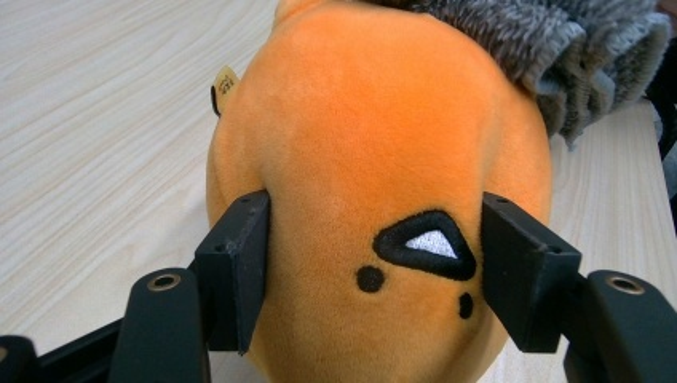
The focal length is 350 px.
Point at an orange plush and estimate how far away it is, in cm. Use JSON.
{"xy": [379, 123], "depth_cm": 8.2}
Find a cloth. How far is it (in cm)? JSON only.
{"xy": [588, 66], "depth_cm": 11.7}
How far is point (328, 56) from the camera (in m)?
0.089
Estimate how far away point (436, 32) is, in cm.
9.3
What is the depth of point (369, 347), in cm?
7.8
